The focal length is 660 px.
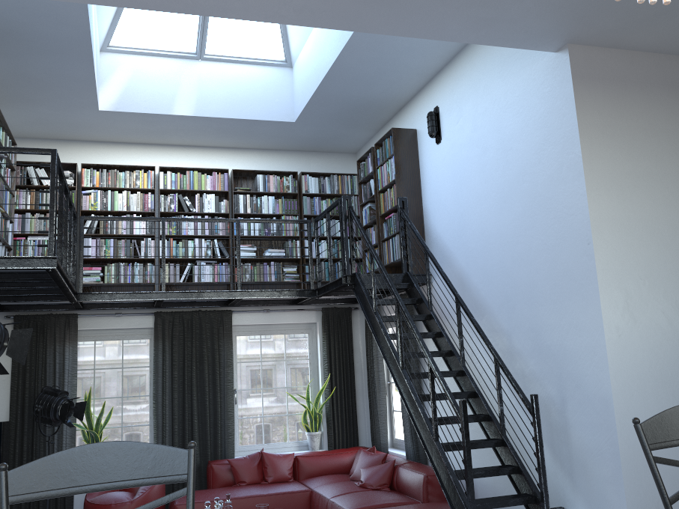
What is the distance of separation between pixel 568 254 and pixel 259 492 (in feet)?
13.8

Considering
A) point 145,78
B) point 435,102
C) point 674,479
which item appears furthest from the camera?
point 145,78

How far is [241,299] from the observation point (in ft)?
25.2

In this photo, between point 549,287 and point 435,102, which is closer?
point 549,287

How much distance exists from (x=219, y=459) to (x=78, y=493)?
267 inches

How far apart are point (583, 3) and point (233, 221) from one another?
178 inches

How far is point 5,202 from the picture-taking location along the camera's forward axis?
21.5 ft

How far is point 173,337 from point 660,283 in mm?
5418

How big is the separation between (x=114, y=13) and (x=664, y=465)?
21.5ft

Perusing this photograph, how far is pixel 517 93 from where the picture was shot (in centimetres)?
541

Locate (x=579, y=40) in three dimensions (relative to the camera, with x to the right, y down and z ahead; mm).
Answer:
(1723, -1538, 4767)

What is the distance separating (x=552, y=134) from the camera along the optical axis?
4970 millimetres

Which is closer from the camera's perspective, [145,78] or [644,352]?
[644,352]

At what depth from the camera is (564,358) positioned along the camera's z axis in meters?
4.85

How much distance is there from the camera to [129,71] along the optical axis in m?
7.42

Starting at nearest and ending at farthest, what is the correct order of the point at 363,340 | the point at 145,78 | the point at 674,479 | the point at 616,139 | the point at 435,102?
the point at 674,479 → the point at 616,139 → the point at 435,102 → the point at 145,78 → the point at 363,340

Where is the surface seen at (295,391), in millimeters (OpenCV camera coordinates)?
(-568, 1763, 8552)

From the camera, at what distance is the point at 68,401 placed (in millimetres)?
6899

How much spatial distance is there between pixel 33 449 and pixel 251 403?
251 cm

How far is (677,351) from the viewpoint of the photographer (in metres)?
4.60

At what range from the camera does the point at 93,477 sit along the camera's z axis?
144 cm

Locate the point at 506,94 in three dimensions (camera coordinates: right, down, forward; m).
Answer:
(1.40, -1.34, 5.57)
